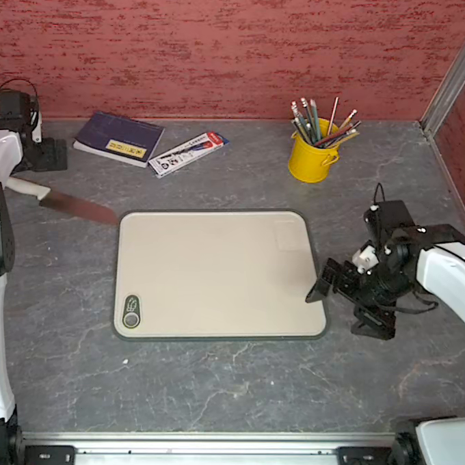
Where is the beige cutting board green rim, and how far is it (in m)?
(179, 275), 0.959 m
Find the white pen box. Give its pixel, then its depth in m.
(200, 146), 1.169 m
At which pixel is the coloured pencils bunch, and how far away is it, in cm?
(306, 118), 107.2 cm
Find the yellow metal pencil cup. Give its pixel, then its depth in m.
(310, 163), 1.071 m
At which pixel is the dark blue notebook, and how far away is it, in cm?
(130, 141), 117.9 cm
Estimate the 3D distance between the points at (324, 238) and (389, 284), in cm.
31.6
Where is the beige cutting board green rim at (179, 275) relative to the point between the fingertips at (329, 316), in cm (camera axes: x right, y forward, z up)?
-25.5, 11.2, 4.5
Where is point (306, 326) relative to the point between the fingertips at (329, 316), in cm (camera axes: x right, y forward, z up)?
-2.6, 4.9, -3.3
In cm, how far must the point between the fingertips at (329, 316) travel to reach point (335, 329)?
7.3
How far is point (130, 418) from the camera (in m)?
0.81
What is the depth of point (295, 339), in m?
0.89
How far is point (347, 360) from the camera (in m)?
0.87
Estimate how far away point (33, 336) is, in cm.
89.2
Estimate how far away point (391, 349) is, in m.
0.89
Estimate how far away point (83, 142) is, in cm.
116.7
